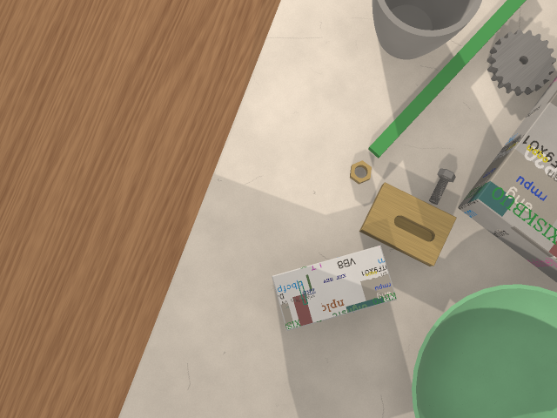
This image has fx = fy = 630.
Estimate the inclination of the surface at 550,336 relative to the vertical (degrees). 51
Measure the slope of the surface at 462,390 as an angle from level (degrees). 1
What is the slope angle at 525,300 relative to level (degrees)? 55
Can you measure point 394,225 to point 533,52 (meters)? 0.19
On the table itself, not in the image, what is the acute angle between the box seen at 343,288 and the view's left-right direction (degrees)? 16
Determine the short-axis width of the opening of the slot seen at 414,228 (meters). 0.01
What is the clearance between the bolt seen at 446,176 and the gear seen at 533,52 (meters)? 0.08
